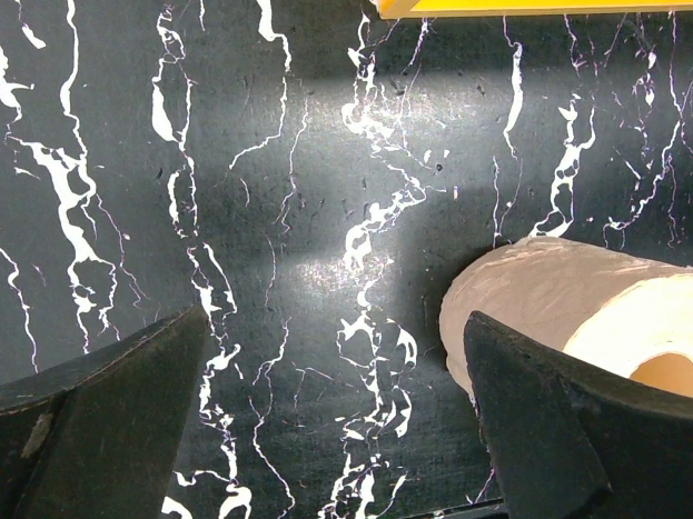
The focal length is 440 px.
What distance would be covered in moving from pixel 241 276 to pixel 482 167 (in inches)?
6.12

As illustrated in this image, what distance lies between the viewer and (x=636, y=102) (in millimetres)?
274

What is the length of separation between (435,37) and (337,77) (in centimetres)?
5.9

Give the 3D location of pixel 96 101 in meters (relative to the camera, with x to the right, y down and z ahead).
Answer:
(-0.124, -0.078, 0.212)

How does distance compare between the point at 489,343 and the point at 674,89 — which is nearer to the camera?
the point at 489,343

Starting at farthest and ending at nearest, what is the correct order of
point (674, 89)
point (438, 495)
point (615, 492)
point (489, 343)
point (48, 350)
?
1. point (438, 495)
2. point (674, 89)
3. point (48, 350)
4. point (489, 343)
5. point (615, 492)

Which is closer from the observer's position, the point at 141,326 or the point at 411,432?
the point at 141,326

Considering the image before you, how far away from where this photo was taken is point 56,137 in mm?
212

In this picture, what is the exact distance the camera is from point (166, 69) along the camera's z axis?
0.216 m

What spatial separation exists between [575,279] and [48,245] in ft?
0.856

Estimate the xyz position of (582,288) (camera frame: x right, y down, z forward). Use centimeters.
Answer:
(10.3, 1.3, 19.0)

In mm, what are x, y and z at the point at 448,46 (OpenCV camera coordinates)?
(57, -118, 242)

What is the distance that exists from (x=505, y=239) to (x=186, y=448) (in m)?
0.238

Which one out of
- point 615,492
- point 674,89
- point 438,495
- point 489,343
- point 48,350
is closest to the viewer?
point 615,492

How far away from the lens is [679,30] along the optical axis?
268 mm

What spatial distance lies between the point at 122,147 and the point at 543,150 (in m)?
0.239

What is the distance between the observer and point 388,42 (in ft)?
0.770

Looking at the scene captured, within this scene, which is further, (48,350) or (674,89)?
(674,89)

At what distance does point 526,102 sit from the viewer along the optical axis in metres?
0.259

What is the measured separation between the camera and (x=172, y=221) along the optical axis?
0.233 m

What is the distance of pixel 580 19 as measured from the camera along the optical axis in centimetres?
25.4

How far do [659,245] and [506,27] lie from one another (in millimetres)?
183

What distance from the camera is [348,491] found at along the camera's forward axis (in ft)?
0.971
